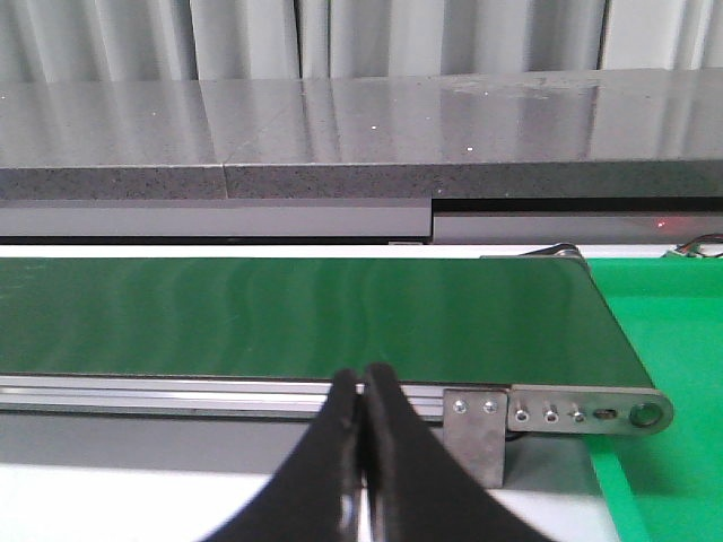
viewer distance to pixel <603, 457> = 30 cm
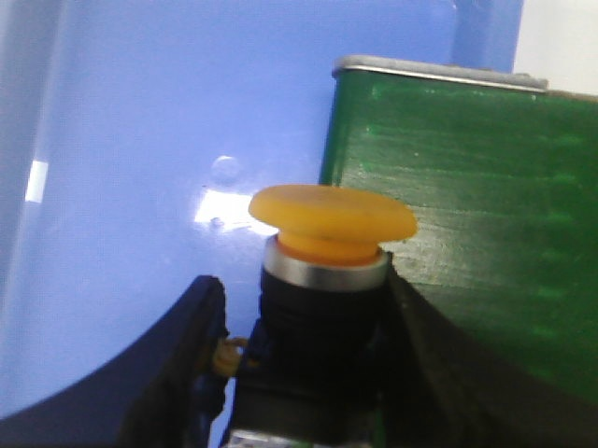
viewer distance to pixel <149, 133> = 25 cm
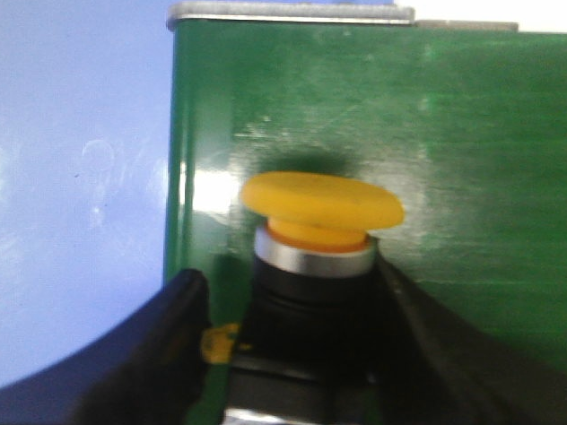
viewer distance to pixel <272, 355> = 10 cm
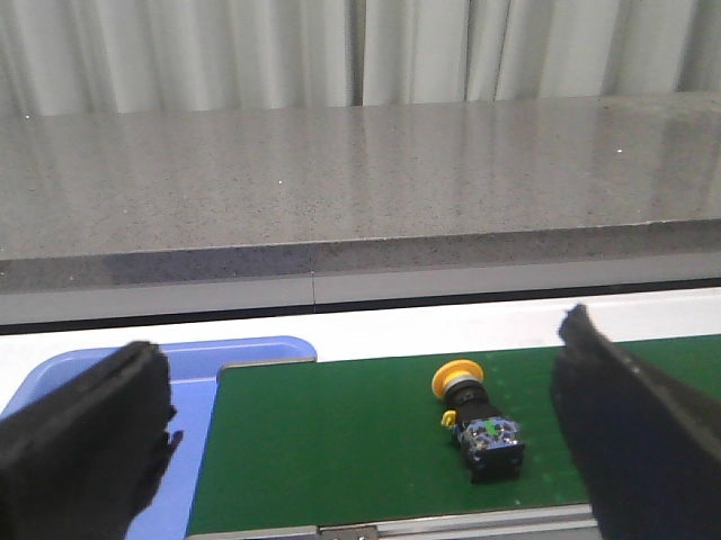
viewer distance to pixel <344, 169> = 82 cm
